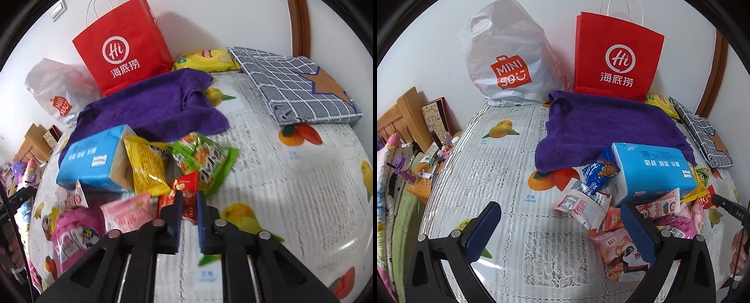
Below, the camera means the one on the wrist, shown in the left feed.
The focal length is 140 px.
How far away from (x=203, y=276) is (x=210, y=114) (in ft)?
0.68

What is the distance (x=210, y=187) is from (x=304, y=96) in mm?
229

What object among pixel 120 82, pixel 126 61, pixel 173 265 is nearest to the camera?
pixel 173 265

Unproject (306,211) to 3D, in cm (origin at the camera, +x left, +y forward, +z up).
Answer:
(-12.9, 11.0, -5.9)

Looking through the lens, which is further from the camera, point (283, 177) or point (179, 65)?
point (179, 65)

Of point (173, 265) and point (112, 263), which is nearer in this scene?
point (112, 263)

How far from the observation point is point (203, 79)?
0.916 ft

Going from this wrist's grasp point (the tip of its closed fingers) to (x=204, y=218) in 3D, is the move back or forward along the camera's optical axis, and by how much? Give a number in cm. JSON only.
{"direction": "back", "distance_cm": 4.6}

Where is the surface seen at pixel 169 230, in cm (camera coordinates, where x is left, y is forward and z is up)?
(1.1, 7.4, -4.1)

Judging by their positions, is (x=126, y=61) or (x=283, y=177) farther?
(x=126, y=61)

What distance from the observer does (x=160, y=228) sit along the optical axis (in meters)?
0.07

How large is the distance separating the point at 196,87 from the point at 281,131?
171 mm

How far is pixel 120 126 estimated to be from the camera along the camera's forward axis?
182mm

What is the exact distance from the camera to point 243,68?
0.24 metres

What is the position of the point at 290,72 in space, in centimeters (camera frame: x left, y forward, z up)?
(-25.4, 24.7, 22.0)

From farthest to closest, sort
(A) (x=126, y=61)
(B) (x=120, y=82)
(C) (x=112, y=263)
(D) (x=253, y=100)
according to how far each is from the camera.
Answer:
(B) (x=120, y=82)
(A) (x=126, y=61)
(D) (x=253, y=100)
(C) (x=112, y=263)

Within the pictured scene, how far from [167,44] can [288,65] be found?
1.224 ft

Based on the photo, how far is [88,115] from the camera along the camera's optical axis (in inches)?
13.22

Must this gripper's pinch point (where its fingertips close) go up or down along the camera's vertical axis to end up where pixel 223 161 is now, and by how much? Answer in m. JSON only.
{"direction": "up", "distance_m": 0.034}

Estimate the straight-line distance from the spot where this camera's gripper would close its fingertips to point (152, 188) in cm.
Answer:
5.0

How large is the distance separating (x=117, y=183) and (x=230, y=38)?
500mm

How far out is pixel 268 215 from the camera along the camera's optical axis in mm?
125

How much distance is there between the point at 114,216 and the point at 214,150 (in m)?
0.14

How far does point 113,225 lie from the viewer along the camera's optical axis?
13.7 centimetres

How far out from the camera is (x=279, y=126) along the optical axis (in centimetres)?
18.3

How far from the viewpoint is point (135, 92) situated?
345 mm

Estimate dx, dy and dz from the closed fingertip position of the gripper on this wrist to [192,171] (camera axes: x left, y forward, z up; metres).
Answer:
(-0.002, 0.011, 0.024)
